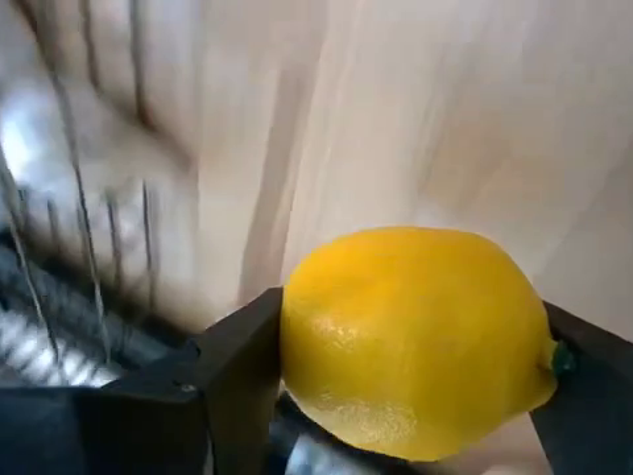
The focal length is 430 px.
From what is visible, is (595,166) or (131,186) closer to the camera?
(595,166)

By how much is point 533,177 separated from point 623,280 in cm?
4.3

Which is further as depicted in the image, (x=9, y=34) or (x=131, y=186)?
(x=131, y=186)

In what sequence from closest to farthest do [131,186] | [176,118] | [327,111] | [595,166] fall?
[595,166] < [327,111] < [176,118] < [131,186]

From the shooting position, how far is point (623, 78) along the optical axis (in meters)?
0.098

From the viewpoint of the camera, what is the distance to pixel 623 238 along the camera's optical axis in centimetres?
11.5

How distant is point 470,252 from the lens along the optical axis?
0.276 ft

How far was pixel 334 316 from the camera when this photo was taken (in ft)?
0.269

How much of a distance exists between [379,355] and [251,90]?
0.364 feet

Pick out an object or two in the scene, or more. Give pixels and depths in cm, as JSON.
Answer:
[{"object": "lemon", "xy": [417, 341], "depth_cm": 7.6}]

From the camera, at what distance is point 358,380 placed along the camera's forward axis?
0.079m

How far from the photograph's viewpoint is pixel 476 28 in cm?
10.9

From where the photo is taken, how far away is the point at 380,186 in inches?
5.77

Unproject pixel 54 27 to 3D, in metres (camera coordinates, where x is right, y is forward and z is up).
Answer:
(-0.105, 0.183, 0.085)

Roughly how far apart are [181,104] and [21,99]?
0.052m

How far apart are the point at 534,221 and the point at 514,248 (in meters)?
0.012

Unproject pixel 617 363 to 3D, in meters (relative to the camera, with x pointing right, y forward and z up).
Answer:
(0.048, 0.063, -0.020)

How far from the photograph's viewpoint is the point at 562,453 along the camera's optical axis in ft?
0.254
